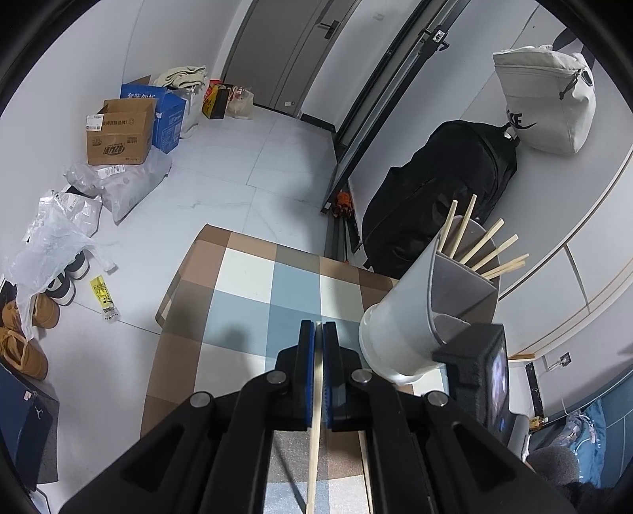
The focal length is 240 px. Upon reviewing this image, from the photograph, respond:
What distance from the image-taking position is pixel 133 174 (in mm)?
658

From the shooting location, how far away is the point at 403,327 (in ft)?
0.715

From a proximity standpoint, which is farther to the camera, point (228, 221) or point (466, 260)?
point (228, 221)

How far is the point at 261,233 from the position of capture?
3.058 feet

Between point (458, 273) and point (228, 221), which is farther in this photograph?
point (228, 221)

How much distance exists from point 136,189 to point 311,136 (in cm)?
156.6

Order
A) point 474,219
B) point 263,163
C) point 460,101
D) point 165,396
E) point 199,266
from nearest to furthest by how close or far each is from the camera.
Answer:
point 165,396
point 199,266
point 474,219
point 460,101
point 263,163

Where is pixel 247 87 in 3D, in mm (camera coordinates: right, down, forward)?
(-659, -1742, 1779)

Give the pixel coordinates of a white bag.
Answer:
(550,99)

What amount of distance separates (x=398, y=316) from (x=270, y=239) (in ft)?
2.544

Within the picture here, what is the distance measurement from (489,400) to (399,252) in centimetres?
47.4

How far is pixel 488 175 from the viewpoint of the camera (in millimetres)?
352

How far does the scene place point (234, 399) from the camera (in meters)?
0.071

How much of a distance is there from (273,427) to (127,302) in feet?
2.333

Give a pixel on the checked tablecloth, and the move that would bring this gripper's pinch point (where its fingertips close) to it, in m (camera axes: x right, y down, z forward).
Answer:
(245, 285), offset (-0.079, -0.017, 0.137)

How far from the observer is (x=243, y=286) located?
0.265m

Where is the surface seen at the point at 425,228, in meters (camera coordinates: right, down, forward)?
(0.232, -0.088, 0.475)

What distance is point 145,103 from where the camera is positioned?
58.6 centimetres

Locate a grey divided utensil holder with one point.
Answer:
(400, 316)

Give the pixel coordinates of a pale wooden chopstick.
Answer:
(315, 435)

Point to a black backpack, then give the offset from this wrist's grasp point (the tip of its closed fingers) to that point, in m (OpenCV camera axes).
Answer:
(435,190), offset (0.249, -0.200, 0.315)

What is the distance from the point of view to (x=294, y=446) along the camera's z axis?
0.180 m
